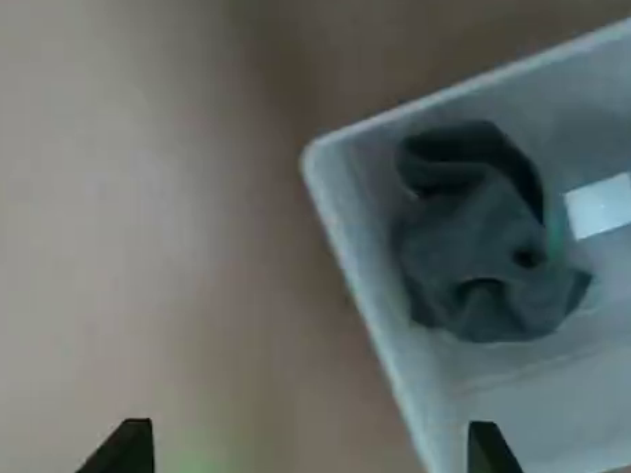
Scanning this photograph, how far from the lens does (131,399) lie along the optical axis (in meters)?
0.43

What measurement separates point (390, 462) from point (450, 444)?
0.12 metres

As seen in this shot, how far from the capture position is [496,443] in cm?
12.0

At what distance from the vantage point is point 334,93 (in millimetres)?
341

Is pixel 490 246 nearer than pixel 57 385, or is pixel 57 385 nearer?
pixel 490 246

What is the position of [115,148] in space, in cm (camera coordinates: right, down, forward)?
(-13.3, -5.8, 36.4)

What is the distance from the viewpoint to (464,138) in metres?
0.32

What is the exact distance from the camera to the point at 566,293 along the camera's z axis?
0.30m

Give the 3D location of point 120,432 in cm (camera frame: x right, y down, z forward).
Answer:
(-4.7, 4.7, 12.9)

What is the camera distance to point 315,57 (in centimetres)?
33.5

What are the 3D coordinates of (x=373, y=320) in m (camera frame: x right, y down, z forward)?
(0.029, 0.043, 0.268)

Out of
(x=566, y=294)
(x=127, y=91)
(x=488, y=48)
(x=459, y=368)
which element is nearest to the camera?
(x=566, y=294)

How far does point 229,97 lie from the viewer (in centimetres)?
34.7

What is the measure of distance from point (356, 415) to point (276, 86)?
10.06 inches

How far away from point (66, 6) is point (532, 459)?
0.40 m

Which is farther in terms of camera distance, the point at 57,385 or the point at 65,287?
the point at 57,385

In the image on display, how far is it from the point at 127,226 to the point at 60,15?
0.14 metres

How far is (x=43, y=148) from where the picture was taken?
1.206 ft

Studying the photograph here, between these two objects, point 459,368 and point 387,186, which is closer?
point 387,186

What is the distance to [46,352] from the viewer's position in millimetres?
421

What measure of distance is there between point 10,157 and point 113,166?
0.232ft

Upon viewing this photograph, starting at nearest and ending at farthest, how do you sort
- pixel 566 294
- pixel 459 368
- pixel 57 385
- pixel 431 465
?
pixel 431 465, pixel 566 294, pixel 459 368, pixel 57 385

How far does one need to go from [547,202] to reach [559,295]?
79 millimetres
